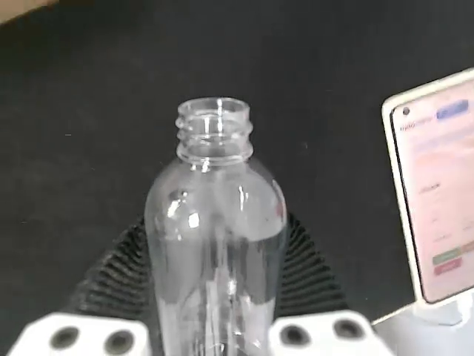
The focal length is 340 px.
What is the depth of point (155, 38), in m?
0.20
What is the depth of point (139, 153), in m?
0.21
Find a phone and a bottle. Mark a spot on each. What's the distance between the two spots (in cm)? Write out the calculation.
Phone: pixel (428, 120), depth ≈ 22.4 cm
Bottle: pixel (216, 208), depth ≈ 10.0 cm
Difference in the image plane ≈ 14.2 cm
Depth difference = 22.4 − 10.0 = 12.4 cm
Total distance = √(difference in the image plane² + depth difference²) = √(14.2² + 12.4²) = 18.9 cm
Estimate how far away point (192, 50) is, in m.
0.20
